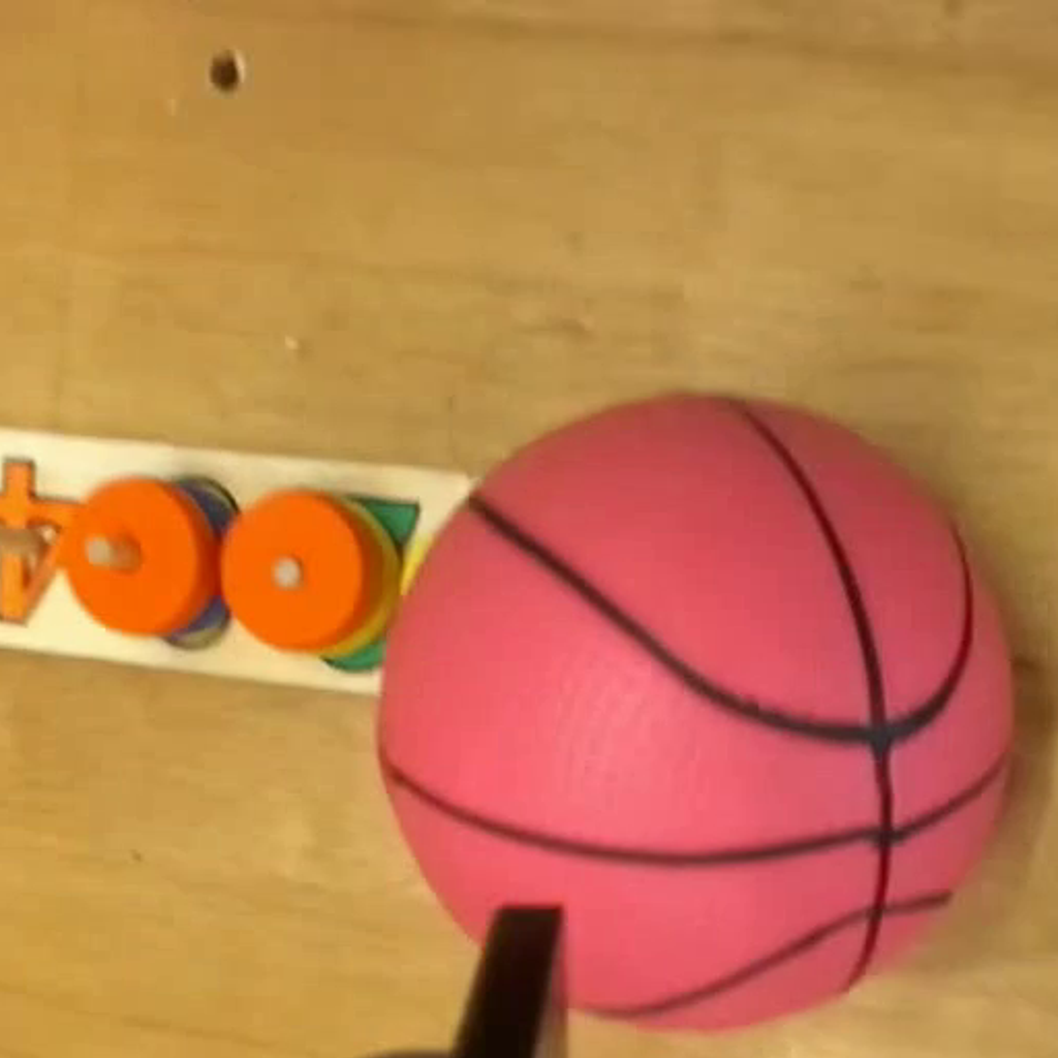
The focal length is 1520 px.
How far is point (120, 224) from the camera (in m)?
0.38
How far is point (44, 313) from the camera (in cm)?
38.9
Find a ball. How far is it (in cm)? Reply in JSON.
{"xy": [695, 705], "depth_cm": 25.2}
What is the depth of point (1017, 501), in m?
0.34
